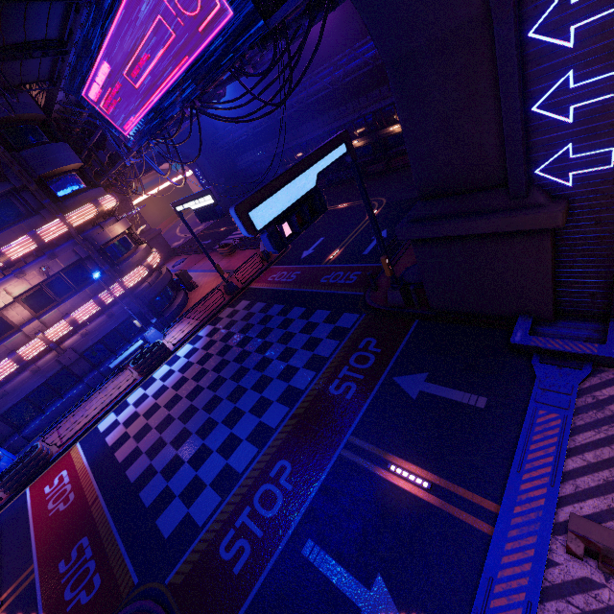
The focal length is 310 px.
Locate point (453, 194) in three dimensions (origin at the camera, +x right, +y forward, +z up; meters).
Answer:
(4.42, 9.27, 3.40)

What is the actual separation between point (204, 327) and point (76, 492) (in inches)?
414

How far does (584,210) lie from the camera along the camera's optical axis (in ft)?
24.9

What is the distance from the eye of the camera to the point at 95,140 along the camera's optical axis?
2264 cm

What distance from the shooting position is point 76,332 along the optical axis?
19.7 metres

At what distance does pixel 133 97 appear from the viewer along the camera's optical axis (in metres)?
15.4

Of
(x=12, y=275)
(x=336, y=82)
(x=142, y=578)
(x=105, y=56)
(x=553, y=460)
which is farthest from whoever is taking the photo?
(x=336, y=82)

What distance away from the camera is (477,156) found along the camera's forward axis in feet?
27.0

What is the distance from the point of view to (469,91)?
7.43 m

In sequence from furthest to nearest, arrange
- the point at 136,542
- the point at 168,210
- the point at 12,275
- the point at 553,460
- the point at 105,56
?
the point at 168,210, the point at 12,275, the point at 105,56, the point at 136,542, the point at 553,460

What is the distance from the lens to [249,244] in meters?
32.2

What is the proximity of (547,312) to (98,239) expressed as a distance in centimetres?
2391

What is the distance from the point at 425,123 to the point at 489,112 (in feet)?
5.14

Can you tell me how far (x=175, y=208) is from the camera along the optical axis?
64.4ft

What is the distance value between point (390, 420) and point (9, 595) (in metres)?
14.5

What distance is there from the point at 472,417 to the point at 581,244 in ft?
17.9

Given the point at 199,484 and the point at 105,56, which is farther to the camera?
the point at 105,56

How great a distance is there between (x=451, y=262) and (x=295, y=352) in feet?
25.1

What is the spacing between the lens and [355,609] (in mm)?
6539

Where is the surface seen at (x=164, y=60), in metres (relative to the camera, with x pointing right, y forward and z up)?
(-5.87, 12.64, 10.13)

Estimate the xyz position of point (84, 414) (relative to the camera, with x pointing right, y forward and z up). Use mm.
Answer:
(-13090, 18094, -6361)

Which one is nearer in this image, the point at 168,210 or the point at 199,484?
the point at 199,484

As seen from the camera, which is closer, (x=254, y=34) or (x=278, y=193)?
(x=278, y=193)
